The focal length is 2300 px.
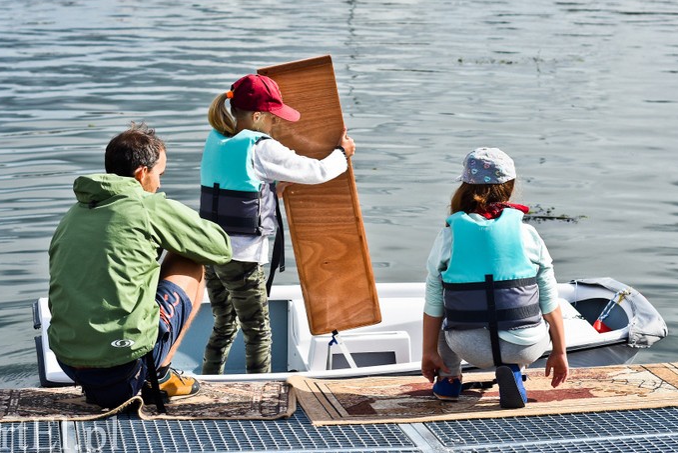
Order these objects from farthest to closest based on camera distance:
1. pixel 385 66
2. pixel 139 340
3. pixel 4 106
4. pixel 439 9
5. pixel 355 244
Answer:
pixel 439 9 → pixel 385 66 → pixel 4 106 → pixel 355 244 → pixel 139 340

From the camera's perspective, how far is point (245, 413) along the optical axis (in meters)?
11.6

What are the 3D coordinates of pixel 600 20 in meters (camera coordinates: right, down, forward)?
(6.94, -5.46, 61.11)

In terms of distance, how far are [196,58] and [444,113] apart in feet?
34.9

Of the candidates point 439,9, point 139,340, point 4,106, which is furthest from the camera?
point 439,9

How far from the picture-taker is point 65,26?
56.6 meters

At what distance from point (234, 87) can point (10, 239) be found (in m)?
11.5

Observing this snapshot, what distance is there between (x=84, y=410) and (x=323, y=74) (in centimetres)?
333

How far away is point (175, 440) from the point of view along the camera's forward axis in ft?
35.3

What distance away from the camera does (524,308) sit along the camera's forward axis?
11314mm

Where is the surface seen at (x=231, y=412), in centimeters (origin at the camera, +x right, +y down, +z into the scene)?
(-54, 93, 1160)

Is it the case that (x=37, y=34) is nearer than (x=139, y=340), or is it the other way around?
(x=139, y=340)

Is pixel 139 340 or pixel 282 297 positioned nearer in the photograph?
pixel 139 340

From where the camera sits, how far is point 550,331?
11.6m

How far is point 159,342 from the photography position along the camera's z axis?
440 inches

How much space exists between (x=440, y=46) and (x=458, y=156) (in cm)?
2073

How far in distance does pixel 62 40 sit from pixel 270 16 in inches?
417

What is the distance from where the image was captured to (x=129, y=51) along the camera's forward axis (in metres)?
49.3

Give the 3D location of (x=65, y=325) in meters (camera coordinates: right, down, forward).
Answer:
(-1.28, 0.46, 10.75)

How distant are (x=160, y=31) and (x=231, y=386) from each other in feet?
143

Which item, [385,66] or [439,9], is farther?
[439,9]

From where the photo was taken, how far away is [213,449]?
416 inches

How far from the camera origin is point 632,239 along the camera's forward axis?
25461mm
